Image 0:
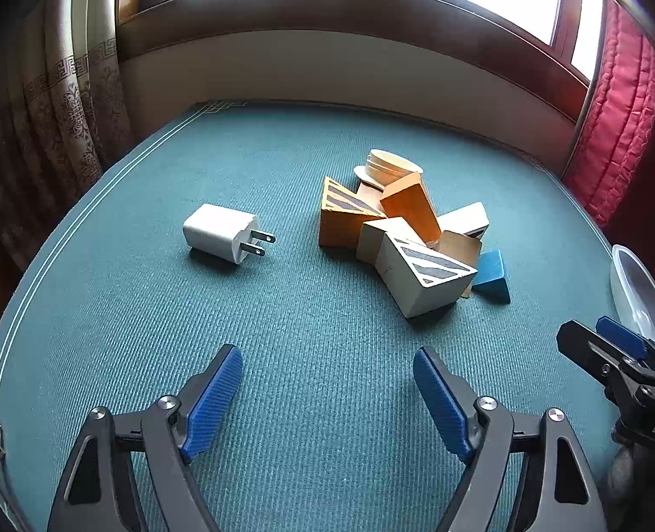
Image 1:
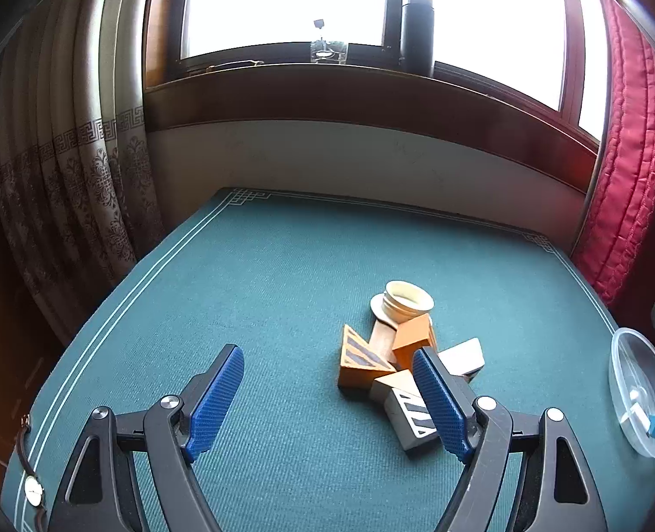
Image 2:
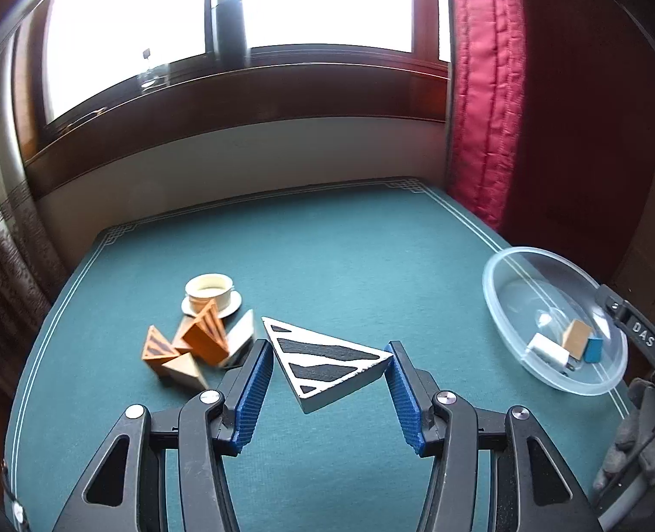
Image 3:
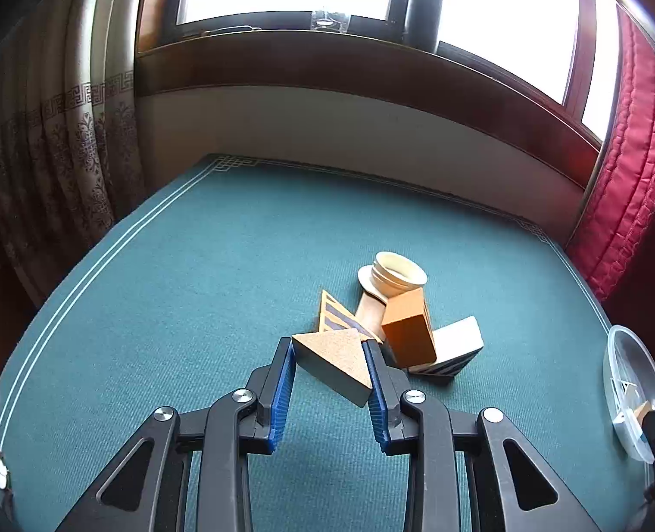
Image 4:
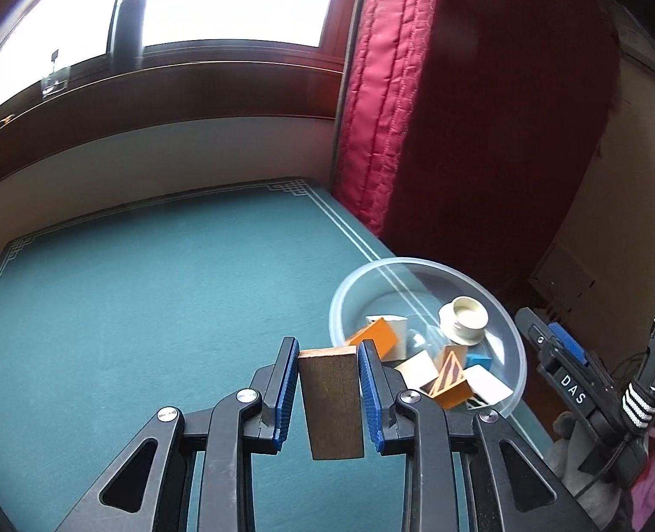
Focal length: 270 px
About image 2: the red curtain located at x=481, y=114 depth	13.6 in
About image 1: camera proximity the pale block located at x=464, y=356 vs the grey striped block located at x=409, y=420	the grey striped block
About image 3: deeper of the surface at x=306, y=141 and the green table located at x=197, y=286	the surface at x=306, y=141
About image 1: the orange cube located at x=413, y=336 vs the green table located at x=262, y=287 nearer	the orange cube
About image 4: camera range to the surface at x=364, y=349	4.4 in
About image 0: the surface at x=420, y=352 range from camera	4.2 in
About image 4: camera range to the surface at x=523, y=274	49.5 in
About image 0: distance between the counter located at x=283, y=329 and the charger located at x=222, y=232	2.6 in
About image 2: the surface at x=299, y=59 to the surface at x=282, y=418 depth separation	10.2 in
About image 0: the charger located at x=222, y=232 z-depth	5.7 in
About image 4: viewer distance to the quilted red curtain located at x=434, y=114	11.9 in
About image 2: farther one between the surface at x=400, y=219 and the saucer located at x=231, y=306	the surface at x=400, y=219
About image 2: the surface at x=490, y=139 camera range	13.6 in
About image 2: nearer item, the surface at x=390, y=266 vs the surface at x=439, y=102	the surface at x=390, y=266
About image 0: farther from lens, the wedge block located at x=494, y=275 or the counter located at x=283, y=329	the wedge block
